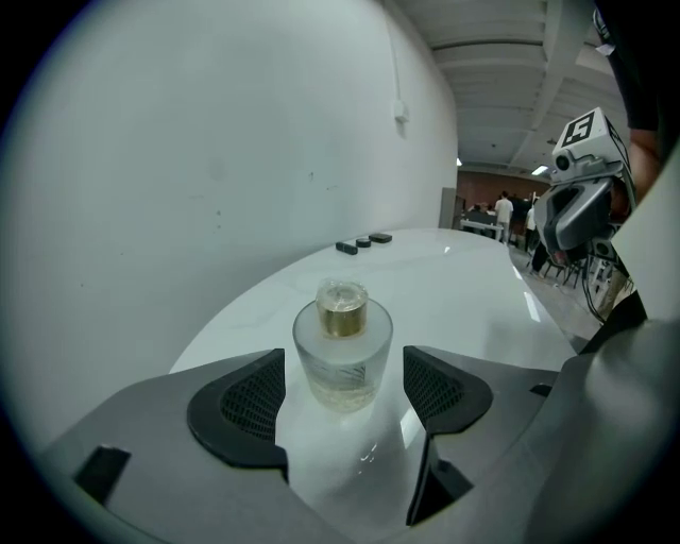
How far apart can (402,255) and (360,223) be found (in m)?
0.238

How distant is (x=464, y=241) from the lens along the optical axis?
583mm

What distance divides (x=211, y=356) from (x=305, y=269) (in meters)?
0.245

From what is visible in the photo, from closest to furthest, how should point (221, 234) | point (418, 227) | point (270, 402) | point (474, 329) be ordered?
point (270, 402) < point (474, 329) < point (221, 234) < point (418, 227)

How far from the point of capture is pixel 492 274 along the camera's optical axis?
307 millimetres

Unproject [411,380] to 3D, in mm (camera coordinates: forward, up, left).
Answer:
(76, -61, -39)

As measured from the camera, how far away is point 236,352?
156 mm

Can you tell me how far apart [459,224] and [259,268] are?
247.1 cm

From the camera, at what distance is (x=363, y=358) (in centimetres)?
8.1

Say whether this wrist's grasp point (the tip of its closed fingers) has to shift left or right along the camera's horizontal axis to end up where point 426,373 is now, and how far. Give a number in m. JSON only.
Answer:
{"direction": "right", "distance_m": 0.032}

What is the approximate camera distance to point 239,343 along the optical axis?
0.167 m

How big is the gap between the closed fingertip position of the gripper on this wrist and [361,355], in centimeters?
2.9

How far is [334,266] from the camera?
370 mm

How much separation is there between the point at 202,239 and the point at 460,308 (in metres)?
0.483

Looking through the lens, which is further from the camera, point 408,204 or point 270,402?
point 408,204

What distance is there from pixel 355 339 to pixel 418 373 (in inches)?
1.51

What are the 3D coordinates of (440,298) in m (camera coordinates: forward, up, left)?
(0.244, -0.044, -0.165)

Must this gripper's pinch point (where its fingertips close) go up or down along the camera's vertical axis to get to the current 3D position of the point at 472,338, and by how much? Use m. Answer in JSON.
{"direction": "down", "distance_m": 0.031}

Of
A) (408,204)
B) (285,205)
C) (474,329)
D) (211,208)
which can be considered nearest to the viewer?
(474,329)

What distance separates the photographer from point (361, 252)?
1.481 ft

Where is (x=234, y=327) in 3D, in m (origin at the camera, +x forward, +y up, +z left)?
(0.189, -0.077, 0.148)

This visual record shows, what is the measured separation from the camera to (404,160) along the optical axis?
0.706 metres

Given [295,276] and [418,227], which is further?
[418,227]

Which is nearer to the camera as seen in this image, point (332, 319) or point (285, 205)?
point (332, 319)

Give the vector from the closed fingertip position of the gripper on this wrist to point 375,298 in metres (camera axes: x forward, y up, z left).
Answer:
(0.143, 0.011, -0.046)

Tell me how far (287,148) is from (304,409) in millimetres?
481

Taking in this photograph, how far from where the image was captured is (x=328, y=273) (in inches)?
13.23
